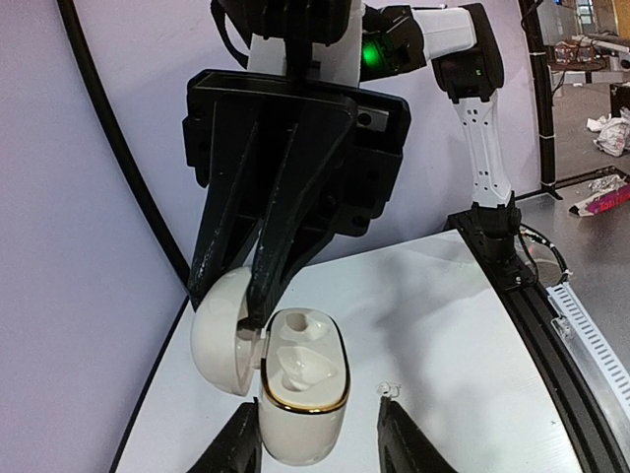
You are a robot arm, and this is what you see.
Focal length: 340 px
Query: Need to know the nearer one: the spot at pixel <236, 100> or the spot at pixel <543, 149>.
Result: That would be the spot at pixel <236, 100>.
Query: Need to know the nearer one: the spot at pixel <308, 157> or the spot at pixel <95, 270>.
Result: That would be the spot at pixel <308, 157>.
Query: Need to know the nearer one: the spot at pixel <156, 269> or the spot at pixel <168, 371>.
Result: That would be the spot at pixel <168, 371>.
Query: How far from the camera would you say the spot at pixel <136, 331> is?
Result: 67.4cm, roughly.
